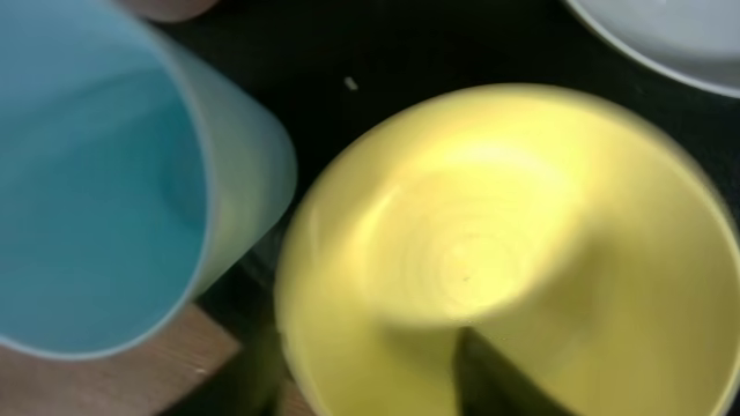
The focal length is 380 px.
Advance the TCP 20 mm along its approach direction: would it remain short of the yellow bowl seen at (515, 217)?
yes
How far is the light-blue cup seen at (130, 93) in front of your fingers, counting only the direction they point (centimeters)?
4.4 cm
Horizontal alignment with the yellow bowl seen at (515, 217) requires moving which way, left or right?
right
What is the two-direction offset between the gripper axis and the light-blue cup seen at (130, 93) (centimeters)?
left: 7.1 cm, up: 5.6 cm
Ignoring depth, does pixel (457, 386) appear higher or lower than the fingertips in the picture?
lower
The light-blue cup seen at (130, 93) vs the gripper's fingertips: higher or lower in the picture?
higher
